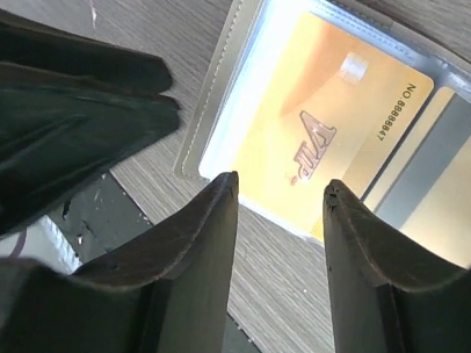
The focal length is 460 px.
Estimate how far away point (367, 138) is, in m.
0.17
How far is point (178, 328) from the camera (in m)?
0.07
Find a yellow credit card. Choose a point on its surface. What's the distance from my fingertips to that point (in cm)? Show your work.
Where the fingertips would meet: pixel (278, 185), depth ≈ 14.9 cm
Yellow credit card: pixel (340, 102), depth ≈ 16.9 cm
Ahead = object depth − fingertip depth = 16.9 − 14.9 = 2.0 cm
Right of the fingertips ≈ 2.3 cm
Down from the fingertips ≈ -2.8 cm
Straight-line distance = √(ahead² + right² + down²) = √(2.0² + 2.3² + (-2.8)²) = 4.1 cm
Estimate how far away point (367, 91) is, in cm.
16.4
